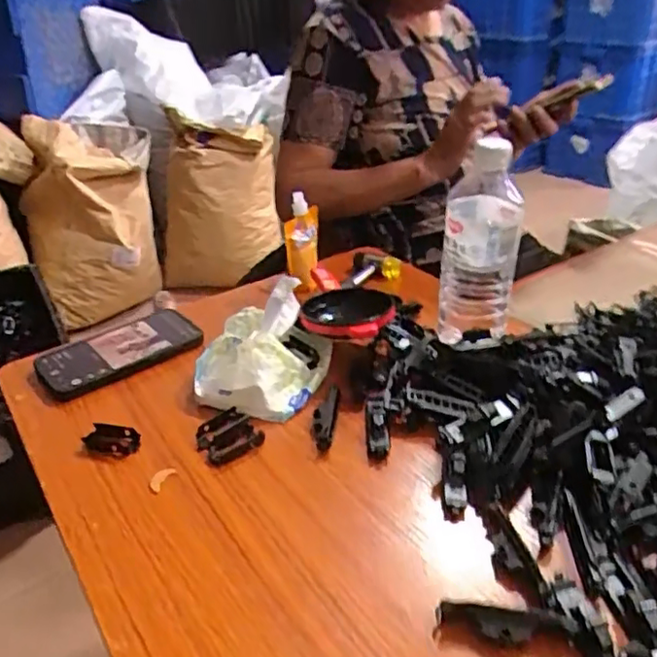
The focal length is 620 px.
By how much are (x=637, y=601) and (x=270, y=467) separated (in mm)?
275

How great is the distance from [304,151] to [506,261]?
0.524 metres

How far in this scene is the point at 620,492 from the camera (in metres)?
0.439

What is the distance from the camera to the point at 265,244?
7.240ft

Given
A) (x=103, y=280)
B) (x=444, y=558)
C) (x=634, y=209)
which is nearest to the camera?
(x=444, y=558)

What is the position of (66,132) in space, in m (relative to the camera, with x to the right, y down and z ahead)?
(-0.833, -0.623, 1.982)

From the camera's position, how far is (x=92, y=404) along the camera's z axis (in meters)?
0.600

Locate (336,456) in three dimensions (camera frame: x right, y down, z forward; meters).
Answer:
(0.007, 0.107, 0.520)

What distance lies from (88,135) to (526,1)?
175.3 cm

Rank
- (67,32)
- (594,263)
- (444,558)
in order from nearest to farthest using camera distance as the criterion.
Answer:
1. (444,558)
2. (594,263)
3. (67,32)

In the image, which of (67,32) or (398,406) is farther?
(67,32)

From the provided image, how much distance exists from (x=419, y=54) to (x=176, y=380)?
0.634m

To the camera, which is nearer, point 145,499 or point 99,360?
point 145,499

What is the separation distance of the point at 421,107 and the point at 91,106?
1747mm

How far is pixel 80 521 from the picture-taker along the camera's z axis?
469 millimetres

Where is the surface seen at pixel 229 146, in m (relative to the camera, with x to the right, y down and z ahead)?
(-0.323, -0.597, 2.042)

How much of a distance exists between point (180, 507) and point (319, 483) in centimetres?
10.9

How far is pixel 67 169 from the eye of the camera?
1.962 metres

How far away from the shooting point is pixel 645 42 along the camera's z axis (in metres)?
2.278

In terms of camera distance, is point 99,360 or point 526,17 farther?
point 526,17

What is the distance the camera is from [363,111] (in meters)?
0.920

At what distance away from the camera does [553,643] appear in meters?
0.363

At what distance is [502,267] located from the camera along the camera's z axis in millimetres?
586
